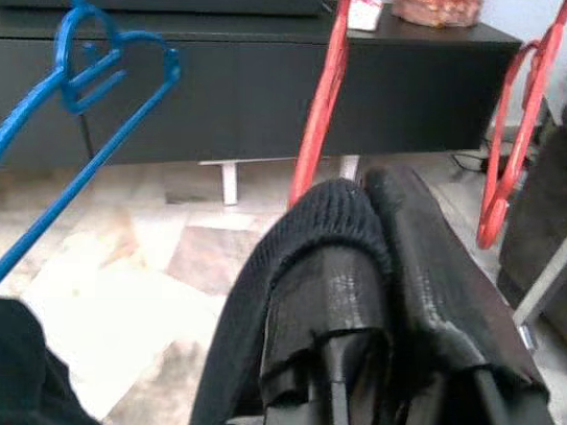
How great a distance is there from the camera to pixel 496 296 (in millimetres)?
66

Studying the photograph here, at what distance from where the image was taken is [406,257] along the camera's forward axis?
0.064m

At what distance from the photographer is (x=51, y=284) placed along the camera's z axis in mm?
1047

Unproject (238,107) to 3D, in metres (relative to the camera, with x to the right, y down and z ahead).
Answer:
(-0.111, -0.261, 1.051)

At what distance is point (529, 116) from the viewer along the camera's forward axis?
0.340 m

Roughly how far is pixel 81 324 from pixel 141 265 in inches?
8.07

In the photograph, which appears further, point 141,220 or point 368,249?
point 141,220

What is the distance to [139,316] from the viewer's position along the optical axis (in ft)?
3.255

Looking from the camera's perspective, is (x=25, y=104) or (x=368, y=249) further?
(x=25, y=104)

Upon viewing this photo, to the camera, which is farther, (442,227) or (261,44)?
(261,44)

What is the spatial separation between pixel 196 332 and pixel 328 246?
0.968 m

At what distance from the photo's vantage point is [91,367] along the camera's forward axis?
2.920 feet

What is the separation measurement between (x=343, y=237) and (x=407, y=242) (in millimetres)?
11

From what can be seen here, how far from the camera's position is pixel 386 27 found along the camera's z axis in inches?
43.63

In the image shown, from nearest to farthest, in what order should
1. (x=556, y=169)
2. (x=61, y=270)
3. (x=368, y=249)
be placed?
1. (x=368, y=249)
2. (x=556, y=169)
3. (x=61, y=270)

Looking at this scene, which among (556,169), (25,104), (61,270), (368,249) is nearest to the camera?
(368,249)

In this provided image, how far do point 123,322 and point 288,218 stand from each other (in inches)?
39.81

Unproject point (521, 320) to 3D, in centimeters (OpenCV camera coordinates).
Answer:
(37.1, 16.8, 64.5)

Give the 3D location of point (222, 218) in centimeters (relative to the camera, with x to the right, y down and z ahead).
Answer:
(-18.3, 2.0, 128.2)

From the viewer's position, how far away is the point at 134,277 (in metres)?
1.082

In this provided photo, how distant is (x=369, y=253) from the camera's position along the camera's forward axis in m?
0.064

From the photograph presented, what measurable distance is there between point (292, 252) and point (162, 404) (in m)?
0.891

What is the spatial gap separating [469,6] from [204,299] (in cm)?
108.6
